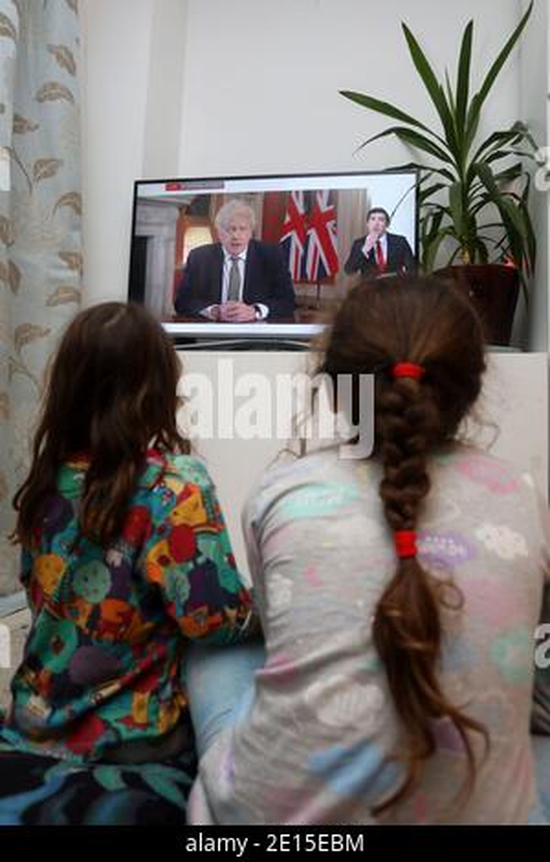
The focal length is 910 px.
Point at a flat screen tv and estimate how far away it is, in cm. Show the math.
Pixel: (261, 252)
Opposite edges: (129, 281), (415, 219)
Size in pixels = √((415 - 129)² + (281 - 219)²) = 293 px
Physical size ≈ 77.2 cm
Depth = focal length · physical size / size in pixels = 910 · 77.2 / 293 = 239.8 cm
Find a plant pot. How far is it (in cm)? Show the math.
Pixel: (488, 296)
Opposite edges: (470, 265), (510, 336)
Size in pixels = √((510 - 470)² + (336 - 265)²) = 81 px
Physical size ≈ 20.0 cm
Depth = focal length · physical size / size in pixels = 910 · 20.0 / 81 = 224.7 cm
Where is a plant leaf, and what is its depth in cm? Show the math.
Pixel: (431, 88)
Opposite edges: (406, 24), (455, 156)
Size in pixels = √((455 - 406)² + (156 - 24)²) = 141 px
Physical size ≈ 35.6 cm
Depth = focal length · physical size / size in pixels = 910 · 35.6 / 141 = 229.8 cm
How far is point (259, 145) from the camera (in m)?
2.677
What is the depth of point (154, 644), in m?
1.342
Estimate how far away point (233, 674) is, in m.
1.333
